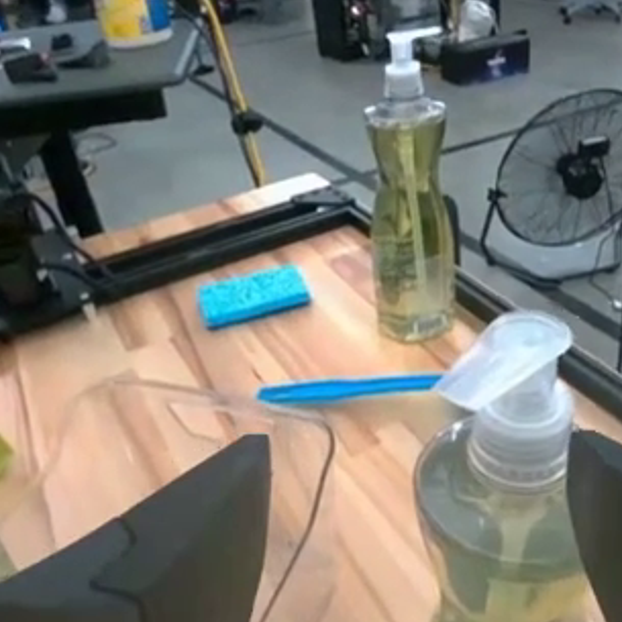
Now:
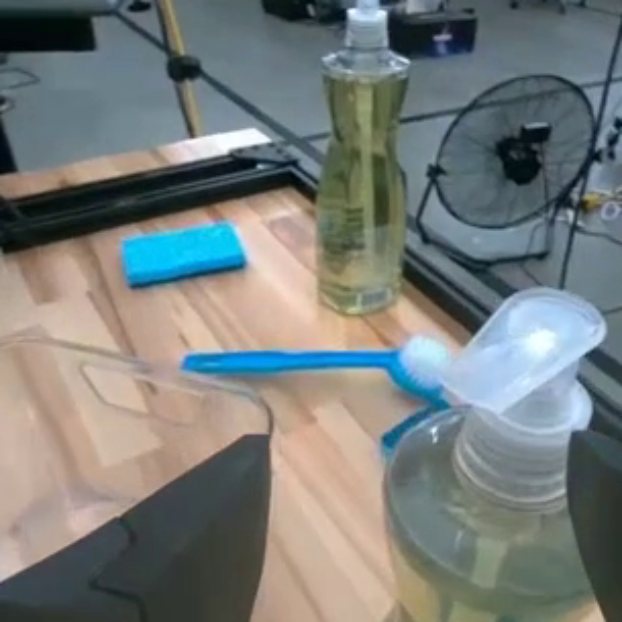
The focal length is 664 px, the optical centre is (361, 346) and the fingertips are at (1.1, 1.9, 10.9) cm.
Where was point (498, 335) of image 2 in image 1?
[486, 349]
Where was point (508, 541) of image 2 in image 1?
[521, 522]
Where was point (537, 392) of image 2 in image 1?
[522, 394]
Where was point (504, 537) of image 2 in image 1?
[517, 519]
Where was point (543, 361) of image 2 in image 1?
[520, 368]
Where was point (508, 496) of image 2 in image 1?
[513, 483]
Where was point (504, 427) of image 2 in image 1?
[499, 424]
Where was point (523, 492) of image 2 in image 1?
[524, 478]
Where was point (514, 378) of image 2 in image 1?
[496, 383]
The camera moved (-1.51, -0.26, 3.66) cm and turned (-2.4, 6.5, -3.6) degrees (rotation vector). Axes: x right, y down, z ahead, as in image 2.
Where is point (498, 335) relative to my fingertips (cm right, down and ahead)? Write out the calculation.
In image 1: (486, 349)
Lens distortion: small
Without the rotation = (486, 349) rotated by (2.4, -6.5, 3.6) degrees = (410, 327)
Disparity in x = 410 - 498 = -88 px
Pixels from centre = 410 - 361 = 49 px
Depth = (focal length * move right - pixels from centre * move ahead) / disparity = (664 * (-1.51) - 49 * 3.66) / (-88) = (-1002.64 - 179.34) / (-88) = -1181.98 / (-88) = 13.4 cm
Right of the camera = (x - centre x) * depth / focal length = (498 - 361) * 13.4 / 664 = 2.8 cm
Down from the camera = (y - centre y) * depth / focal length = (335 - 346) * 13.4 / 664 = -0.2 cm
From the fingertips = (right, down, depth) - fingertips = (2.8, -0.2, 13.4) - (1.1, 1.9, 10.9) = (1.7, -2.1, 2.5) cm
Would closing now pinch that exact spot? no
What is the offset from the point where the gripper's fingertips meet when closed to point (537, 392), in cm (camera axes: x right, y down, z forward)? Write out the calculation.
In image 1: (522, 394)
Lens distortion: small
Without the rotation = (522, 394) rotated by (2.4, -6.5, 3.6) degrees = (441, 373)
Disparity in x = 441 - 537 = -96 px
Pixels from centre = 441 - 361 = 80 px
Depth = (focal length * move right - pixels from centre * move ahead) / disparity = (664 * (-1.51) - 80 * 3.66) / (-96) = (-1002.64 - 292.8) / (-96) = -1295.44 / (-96) = 13.5 cm
Right of the camera = (x - centre x) * depth / focal length = (537 - 361) * 13.5 / 664 = 3.6 cm
Down from the camera = (y - centre y) * depth / focal length = (392 - 346) * 13.5 / 664 = 0.9 cm
From the fingertips = (right, down, depth) - fingertips = (3.6, 0.9, 13.5) - (1.1, 1.9, 10.9) = (2.5, -1.0, 2.6) cm
Would closing now pinch that exact spot? no
